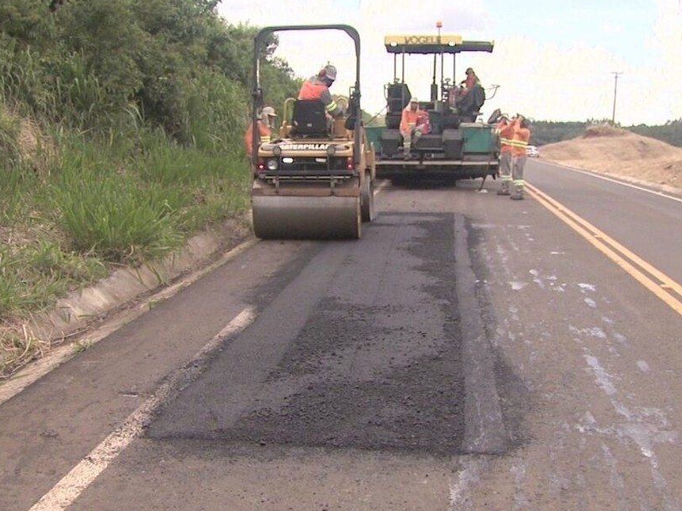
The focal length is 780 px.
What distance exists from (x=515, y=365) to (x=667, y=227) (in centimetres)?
859

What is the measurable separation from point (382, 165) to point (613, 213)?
570 cm

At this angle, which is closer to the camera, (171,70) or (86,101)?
(86,101)

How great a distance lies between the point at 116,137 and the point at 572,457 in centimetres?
975

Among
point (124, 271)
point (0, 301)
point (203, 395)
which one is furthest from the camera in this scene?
point (124, 271)

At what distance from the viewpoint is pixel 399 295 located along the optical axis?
740 centimetres

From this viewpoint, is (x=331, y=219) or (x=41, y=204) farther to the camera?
(x=331, y=219)

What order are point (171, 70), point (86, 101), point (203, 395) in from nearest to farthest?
point (203, 395) → point (86, 101) → point (171, 70)

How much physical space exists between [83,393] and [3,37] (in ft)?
25.0

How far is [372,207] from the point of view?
12461mm

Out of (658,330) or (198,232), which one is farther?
(198,232)

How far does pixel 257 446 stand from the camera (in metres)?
4.06

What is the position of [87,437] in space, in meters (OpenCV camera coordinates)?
(-1.36, 0.98, 4.18)

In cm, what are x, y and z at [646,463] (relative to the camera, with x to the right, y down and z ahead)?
(153, 105, 390)

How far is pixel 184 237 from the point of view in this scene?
9206mm

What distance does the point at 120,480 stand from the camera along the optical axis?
146 inches

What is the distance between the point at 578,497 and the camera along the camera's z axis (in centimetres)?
358

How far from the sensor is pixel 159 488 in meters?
3.63

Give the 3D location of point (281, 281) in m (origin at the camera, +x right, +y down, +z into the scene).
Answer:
(-0.61, 0.27, 7.96)

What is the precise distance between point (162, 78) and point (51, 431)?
10.4 meters

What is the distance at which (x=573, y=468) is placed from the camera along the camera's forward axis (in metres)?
3.86

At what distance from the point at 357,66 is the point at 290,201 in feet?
6.75

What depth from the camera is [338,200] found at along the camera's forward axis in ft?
33.3
